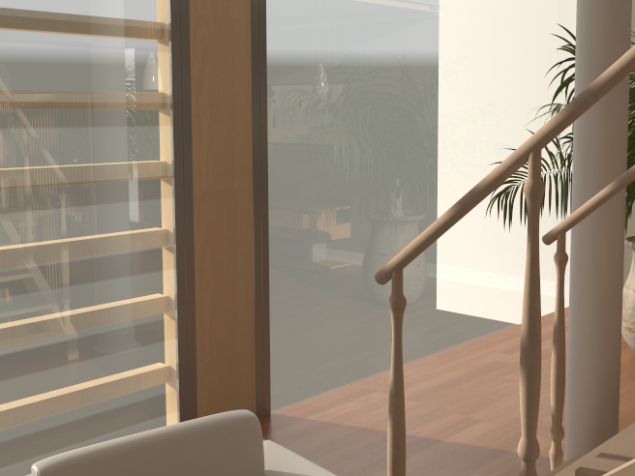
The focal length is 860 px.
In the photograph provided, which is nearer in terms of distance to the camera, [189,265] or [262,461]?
[262,461]

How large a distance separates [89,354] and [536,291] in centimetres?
221

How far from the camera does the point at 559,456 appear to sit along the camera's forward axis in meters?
3.10

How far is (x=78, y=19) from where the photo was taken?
11.3 ft

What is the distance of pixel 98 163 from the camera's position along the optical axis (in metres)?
3.58

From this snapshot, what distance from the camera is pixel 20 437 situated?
11.4 feet

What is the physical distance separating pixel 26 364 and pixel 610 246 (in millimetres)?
2293

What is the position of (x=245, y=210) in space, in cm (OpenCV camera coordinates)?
(-35, -13, 417)

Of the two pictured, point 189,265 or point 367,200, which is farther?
point 367,200

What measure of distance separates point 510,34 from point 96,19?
10.4 ft

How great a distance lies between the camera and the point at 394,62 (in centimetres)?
488

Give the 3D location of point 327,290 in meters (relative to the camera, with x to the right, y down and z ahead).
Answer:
(0.06, 0.28, 4.67)

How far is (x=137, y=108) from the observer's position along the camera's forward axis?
369 cm

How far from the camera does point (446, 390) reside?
4744 millimetres

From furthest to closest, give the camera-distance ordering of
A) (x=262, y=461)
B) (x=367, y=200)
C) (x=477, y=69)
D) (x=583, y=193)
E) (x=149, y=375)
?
1. (x=477, y=69)
2. (x=367, y=200)
3. (x=149, y=375)
4. (x=583, y=193)
5. (x=262, y=461)

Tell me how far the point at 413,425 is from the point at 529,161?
2.50 m

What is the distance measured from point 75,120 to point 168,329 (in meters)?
1.03

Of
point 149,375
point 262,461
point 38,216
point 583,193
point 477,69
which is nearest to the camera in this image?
point 262,461

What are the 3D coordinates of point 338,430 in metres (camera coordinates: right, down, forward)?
(0.10, 0.93, 4.20)

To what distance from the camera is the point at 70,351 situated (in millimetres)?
3588

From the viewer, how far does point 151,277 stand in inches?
151

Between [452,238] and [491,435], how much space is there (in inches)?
66.0

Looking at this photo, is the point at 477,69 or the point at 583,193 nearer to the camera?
the point at 583,193
